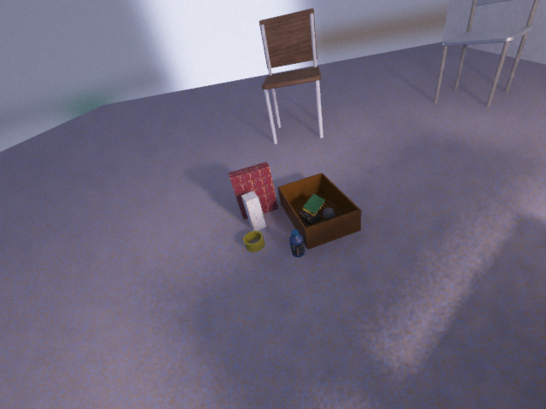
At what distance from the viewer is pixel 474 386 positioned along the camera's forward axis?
647mm

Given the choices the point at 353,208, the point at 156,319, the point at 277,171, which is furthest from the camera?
the point at 277,171

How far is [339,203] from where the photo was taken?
127.8 cm

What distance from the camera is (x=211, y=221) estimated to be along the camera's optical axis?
141.9 cm

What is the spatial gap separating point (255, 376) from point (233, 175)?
0.83m

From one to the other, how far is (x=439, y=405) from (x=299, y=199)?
992 millimetres

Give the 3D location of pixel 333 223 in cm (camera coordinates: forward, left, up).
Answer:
(108.3, -26.0, -8.2)

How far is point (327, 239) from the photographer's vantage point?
3.680ft

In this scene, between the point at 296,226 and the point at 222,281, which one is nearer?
the point at 222,281

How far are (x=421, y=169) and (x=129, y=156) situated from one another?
2573mm

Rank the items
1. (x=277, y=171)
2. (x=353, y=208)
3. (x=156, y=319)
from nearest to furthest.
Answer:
(x=156, y=319) < (x=353, y=208) < (x=277, y=171)

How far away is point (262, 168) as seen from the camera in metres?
1.24

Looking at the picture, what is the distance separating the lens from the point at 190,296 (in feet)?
3.40

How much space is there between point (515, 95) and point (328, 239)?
2.19 metres

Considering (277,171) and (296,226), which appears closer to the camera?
(296,226)

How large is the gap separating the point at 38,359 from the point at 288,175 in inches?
56.21

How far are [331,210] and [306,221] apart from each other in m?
0.13

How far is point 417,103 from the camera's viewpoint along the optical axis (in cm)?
228.6

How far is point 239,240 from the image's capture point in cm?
125.1

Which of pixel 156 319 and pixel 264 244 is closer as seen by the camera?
pixel 156 319

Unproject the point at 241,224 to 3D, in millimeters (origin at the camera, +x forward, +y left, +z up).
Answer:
(1350, 165, -106)

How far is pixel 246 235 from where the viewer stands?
1201 millimetres

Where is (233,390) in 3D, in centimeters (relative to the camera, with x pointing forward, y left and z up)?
(73.8, 11.5, -54.0)
